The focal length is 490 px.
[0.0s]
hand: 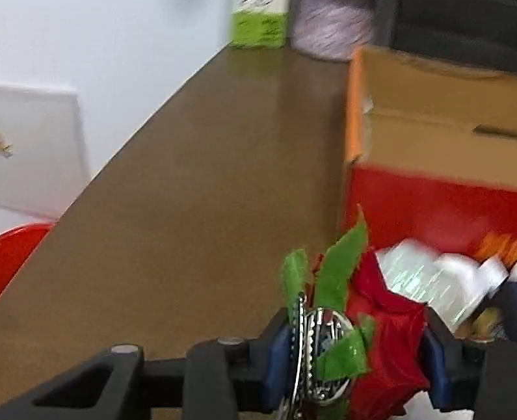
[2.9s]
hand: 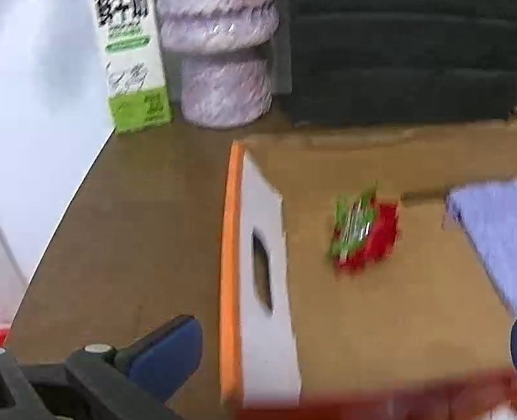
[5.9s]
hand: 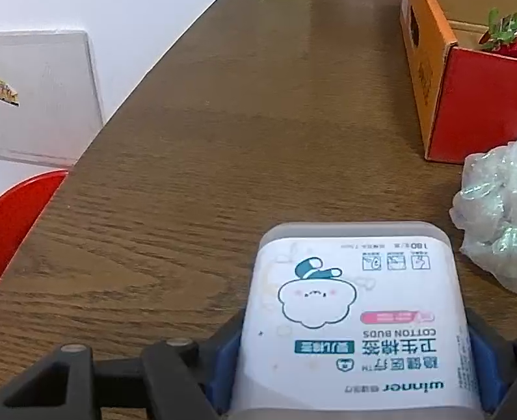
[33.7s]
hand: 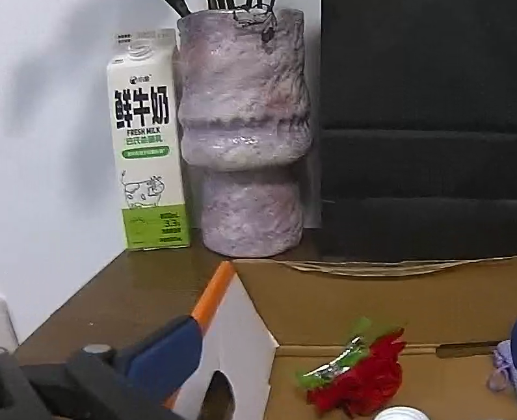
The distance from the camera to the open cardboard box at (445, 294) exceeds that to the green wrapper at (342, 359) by 39 mm.
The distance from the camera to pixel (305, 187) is 509 mm.
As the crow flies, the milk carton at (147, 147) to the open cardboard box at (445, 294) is 339 mm.
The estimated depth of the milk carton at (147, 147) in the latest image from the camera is 502 mm.
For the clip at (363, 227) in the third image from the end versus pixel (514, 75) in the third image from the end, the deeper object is pixel (514, 75) in the third image from the end.
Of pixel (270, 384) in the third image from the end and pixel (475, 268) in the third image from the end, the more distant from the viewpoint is pixel (475, 268) in the third image from the end.
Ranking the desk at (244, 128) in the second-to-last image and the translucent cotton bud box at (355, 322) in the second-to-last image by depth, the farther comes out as the desk.
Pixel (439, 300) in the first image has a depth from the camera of 217 mm.
